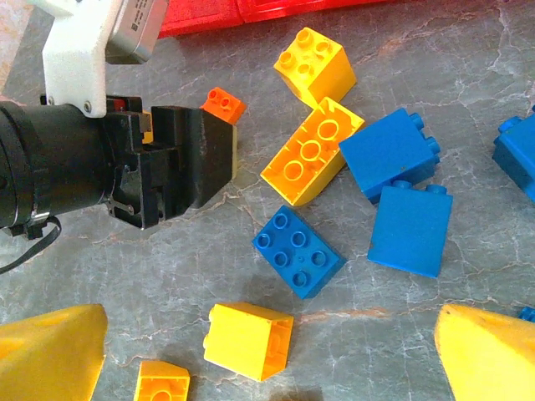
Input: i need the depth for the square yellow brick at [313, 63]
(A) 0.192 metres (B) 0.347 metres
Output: (A)
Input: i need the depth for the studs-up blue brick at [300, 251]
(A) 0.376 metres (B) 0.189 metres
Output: (B)
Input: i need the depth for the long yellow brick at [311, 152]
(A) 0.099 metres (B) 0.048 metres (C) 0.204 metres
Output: (C)
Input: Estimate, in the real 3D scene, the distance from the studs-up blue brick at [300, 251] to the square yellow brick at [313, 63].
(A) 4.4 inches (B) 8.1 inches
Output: (A)
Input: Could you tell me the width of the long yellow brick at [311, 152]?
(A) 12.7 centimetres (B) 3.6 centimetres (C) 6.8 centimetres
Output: (B)
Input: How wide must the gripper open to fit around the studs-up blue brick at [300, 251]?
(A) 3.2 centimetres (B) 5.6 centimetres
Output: (A)
